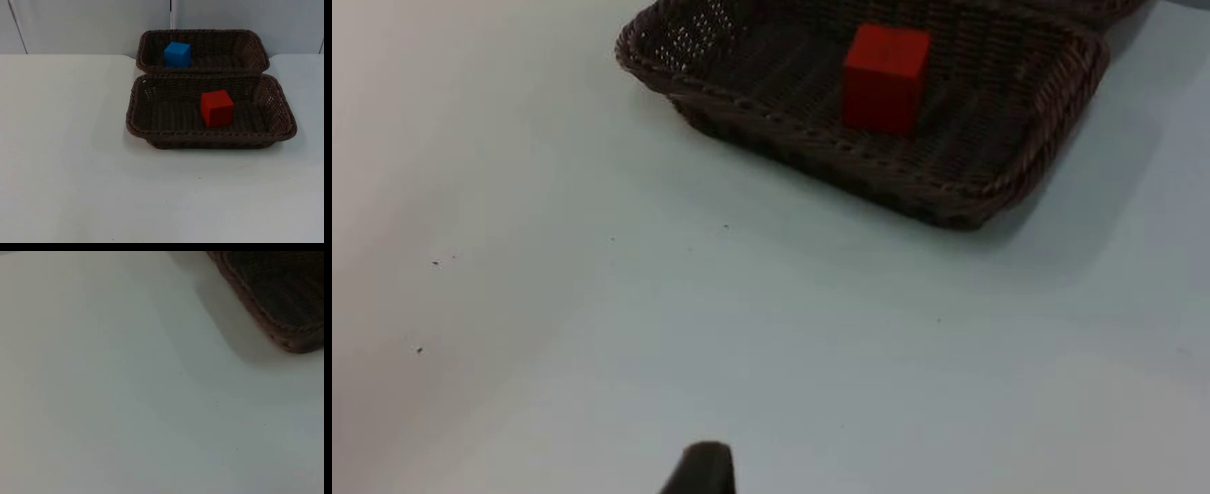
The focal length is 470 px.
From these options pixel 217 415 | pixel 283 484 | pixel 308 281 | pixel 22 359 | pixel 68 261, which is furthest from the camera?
pixel 68 261

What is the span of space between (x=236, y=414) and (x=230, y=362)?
3.02 inches

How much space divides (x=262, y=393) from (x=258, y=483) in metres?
0.11

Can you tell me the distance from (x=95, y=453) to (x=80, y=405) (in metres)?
0.07

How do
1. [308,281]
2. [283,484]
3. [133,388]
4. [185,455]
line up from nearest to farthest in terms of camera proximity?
1. [283,484]
2. [185,455]
3. [133,388]
4. [308,281]

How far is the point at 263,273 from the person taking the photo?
622mm

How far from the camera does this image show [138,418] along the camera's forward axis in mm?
501

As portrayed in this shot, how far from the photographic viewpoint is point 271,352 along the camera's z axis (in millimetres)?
552

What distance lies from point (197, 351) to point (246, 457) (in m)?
0.16

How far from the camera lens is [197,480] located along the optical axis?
1.452 feet

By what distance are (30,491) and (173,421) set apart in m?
0.16

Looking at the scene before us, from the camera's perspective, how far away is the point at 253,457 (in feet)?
1.49

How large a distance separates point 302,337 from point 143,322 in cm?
21.5

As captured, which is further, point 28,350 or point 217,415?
point 28,350

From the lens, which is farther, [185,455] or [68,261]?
[68,261]

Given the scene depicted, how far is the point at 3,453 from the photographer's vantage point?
48.3 centimetres

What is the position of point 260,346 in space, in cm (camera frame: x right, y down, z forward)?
(11.8, -3.2, 56.2)

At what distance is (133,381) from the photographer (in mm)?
539

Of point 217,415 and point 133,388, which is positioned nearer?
point 217,415

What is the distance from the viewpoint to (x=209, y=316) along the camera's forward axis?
0.61 meters

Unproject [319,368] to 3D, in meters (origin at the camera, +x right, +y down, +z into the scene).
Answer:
(0.180, -0.005, 0.529)

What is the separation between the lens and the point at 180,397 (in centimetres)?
51.6

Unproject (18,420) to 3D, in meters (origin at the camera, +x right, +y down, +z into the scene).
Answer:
(-0.153, 0.052, 0.511)
